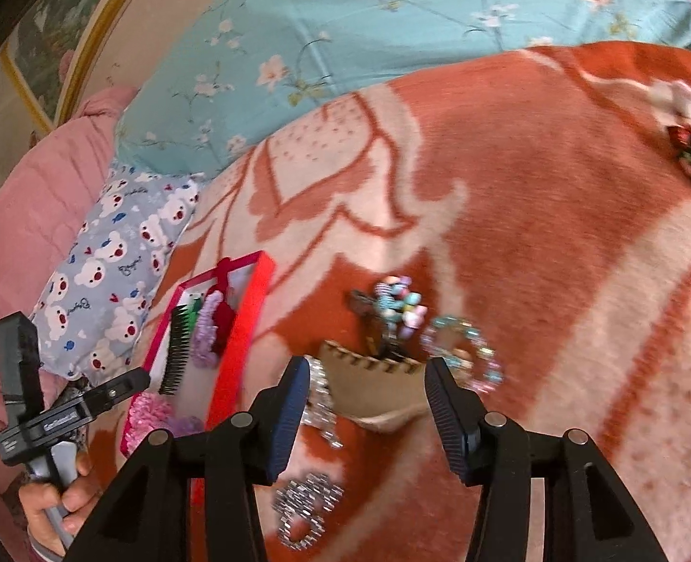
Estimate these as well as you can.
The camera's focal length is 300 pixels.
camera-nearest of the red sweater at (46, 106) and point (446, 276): not visible
point (603, 255) range from camera (m): 0.14
distance from camera to point (384, 293) (m): 0.26
